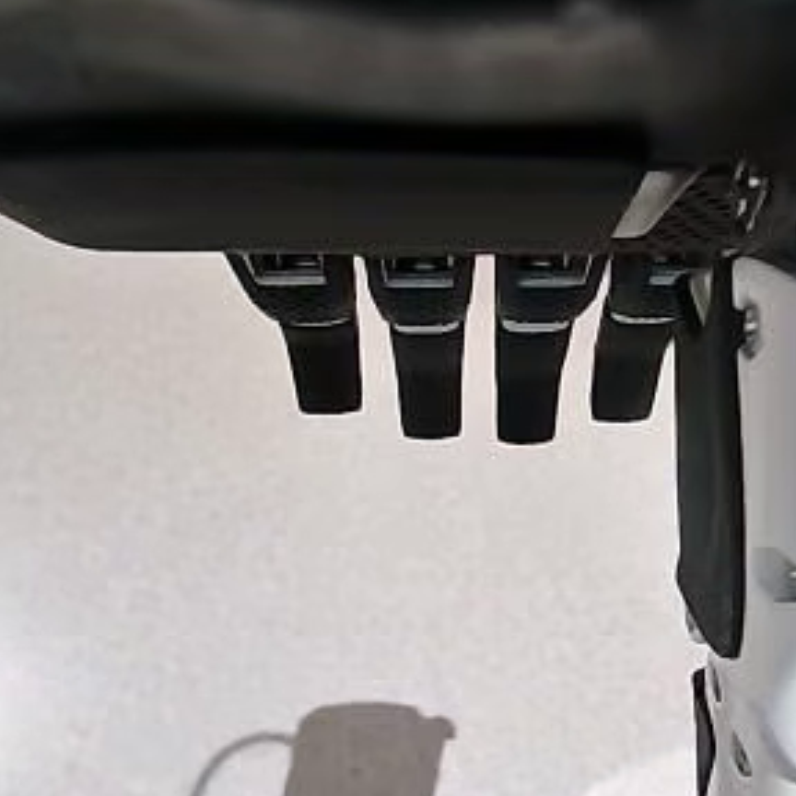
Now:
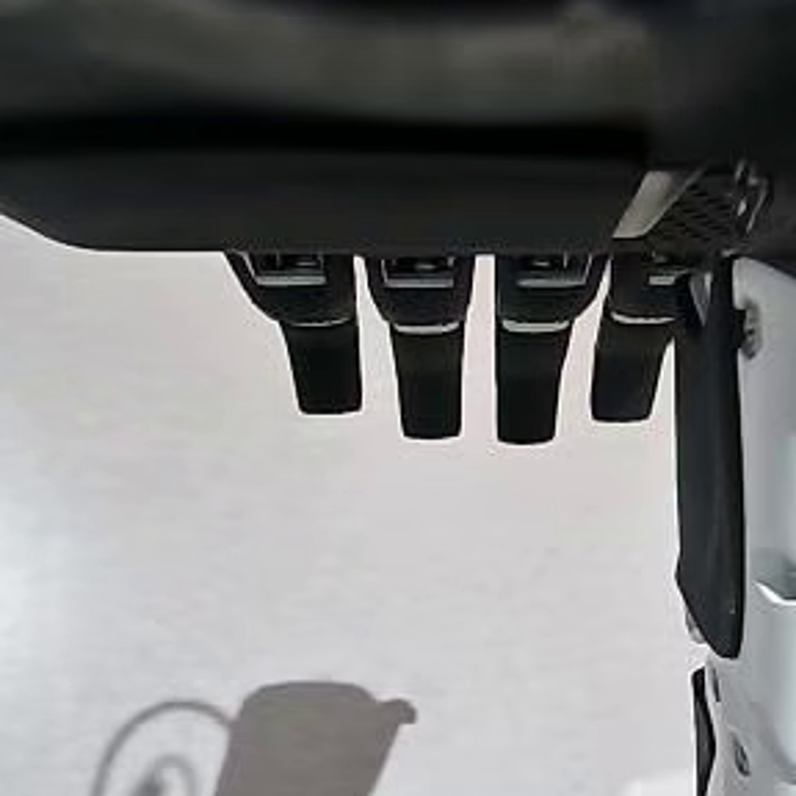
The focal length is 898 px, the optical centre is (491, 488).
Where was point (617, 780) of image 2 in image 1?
[570, 790]
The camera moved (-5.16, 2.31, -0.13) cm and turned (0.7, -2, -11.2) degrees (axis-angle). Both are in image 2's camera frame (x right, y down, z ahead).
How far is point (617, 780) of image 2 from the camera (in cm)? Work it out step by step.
In image 1: (570, 790)
Lens distortion: small
With the camera's turn undone = (570, 790) rotated by (-0.7, 2, 11.2) degrees = (540, 816)
Disparity in x = 540 − 617 = -77 px
Pixels from centre = 540 − 491 = 49 px
Depth = (focal length × move right − pixels from centre × move ahead) / disparity = (898 × (-5.16) − 49 × (-0.13)) / (-77) = (-4633.68 − (-6.37)) / (-77) = -4627.31 / (-77) = 60.1 cm
